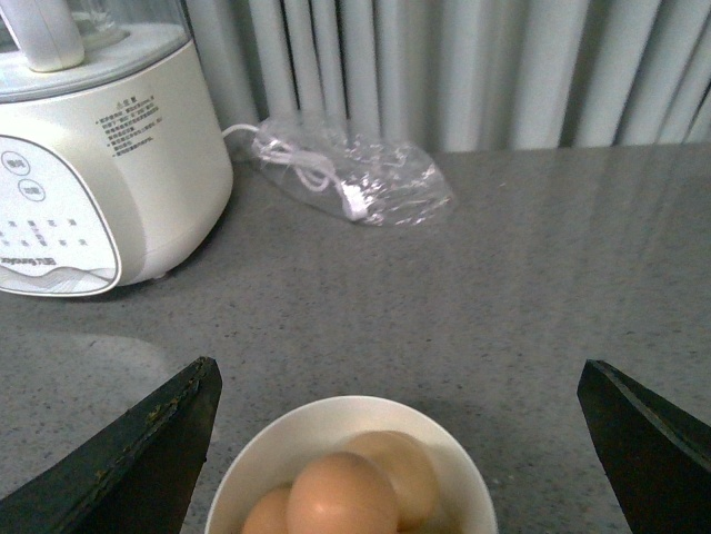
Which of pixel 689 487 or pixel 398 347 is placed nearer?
pixel 689 487

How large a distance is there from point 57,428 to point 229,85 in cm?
38.8

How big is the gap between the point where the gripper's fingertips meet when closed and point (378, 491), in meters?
0.08

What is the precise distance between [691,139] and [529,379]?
441 millimetres

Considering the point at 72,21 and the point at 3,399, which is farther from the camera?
the point at 3,399

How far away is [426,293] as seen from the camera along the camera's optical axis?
0.35 m

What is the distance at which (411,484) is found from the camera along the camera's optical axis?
0.640 ft

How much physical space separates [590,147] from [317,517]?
53.7cm

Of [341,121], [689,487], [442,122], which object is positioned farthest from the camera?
[442,122]

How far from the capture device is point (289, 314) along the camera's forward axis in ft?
1.13

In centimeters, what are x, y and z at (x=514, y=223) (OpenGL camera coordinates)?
(15.0, 4.7, -41.8)

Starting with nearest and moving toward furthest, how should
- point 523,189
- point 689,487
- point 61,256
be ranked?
point 689,487, point 61,256, point 523,189

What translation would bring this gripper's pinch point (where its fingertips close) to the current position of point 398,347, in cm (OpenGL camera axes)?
(2.1, -3.0, -20.8)

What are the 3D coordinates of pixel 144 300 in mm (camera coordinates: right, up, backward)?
(-177, -24, -369)

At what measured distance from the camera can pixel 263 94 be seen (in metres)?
0.53

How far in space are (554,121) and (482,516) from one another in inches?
18.75

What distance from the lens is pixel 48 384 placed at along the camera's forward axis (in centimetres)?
30.7

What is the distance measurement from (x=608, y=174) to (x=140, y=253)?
470 mm

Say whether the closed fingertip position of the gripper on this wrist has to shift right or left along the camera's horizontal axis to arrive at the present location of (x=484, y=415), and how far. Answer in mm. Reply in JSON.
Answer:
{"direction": "right", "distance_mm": 68}

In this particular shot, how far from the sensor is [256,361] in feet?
1.01

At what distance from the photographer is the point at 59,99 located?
0.874 feet

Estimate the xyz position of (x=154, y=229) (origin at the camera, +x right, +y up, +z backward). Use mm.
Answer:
(-154, 33, -337)

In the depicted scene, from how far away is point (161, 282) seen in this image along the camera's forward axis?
388 mm

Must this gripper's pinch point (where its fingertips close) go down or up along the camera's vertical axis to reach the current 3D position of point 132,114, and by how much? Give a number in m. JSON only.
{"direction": "up", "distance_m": 0.130}

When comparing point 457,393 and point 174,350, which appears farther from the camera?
point 174,350

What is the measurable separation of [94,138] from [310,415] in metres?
0.23

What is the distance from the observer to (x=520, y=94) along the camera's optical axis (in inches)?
20.16
